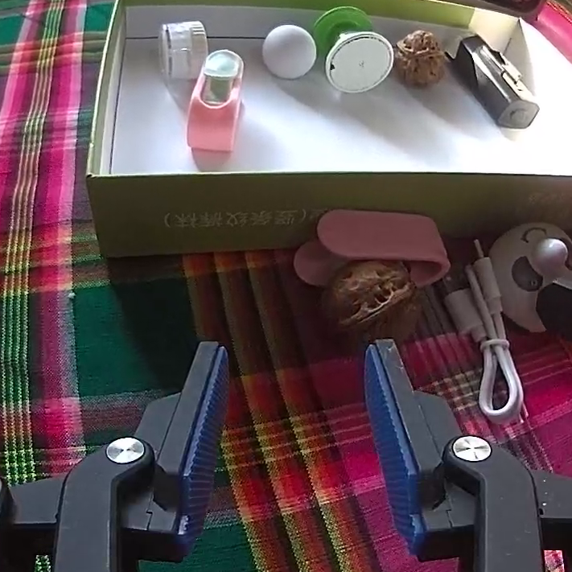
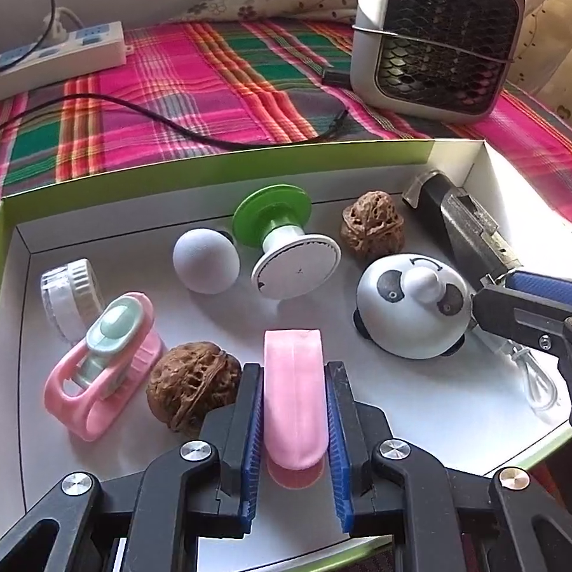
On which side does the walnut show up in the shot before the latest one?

right

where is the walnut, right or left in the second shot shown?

left

